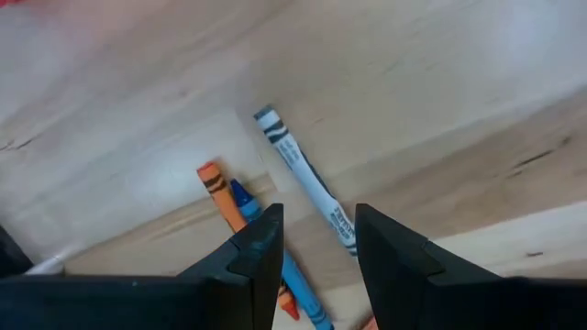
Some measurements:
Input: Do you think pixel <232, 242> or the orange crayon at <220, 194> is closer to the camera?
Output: Pixel <232, 242>.
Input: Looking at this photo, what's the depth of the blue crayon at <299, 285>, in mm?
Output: 144 mm.
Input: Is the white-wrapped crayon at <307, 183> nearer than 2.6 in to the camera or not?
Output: No.
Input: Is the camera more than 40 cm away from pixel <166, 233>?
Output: No.
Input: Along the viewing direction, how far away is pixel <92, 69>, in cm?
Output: 12.8 cm.
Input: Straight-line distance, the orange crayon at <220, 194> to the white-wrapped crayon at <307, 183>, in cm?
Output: 4.0 cm.
